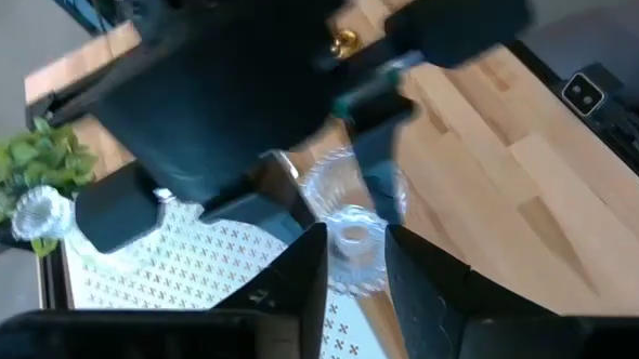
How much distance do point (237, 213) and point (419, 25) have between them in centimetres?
10.2

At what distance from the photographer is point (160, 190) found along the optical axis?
5.69 inches

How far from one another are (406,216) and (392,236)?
355 mm

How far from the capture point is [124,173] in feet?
0.47

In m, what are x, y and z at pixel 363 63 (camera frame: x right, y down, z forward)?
(0.018, -0.048, 0.146)

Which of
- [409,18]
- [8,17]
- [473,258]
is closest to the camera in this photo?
[409,18]

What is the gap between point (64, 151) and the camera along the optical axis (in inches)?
17.85

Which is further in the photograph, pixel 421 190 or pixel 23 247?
pixel 23 247

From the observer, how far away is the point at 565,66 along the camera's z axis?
0.46 metres

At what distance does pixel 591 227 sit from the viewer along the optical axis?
1.253 ft

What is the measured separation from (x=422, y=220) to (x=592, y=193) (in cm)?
19.5

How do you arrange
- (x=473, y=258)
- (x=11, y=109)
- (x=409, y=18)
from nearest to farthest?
(x=409, y=18), (x=473, y=258), (x=11, y=109)

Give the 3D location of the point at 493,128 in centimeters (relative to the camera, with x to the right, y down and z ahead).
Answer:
(22.9, -6.8, 45.7)

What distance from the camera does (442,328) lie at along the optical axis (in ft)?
0.21

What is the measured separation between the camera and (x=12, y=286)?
5.199 ft

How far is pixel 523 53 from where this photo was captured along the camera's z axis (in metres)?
0.49

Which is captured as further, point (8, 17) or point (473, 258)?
point (8, 17)

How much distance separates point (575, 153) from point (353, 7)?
40.8 cm

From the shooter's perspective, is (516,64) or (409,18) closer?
(409,18)

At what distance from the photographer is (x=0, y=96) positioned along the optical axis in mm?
2166

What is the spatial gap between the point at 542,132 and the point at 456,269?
452 millimetres

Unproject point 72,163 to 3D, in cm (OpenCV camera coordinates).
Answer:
(-32.0, -2.0, 45.6)
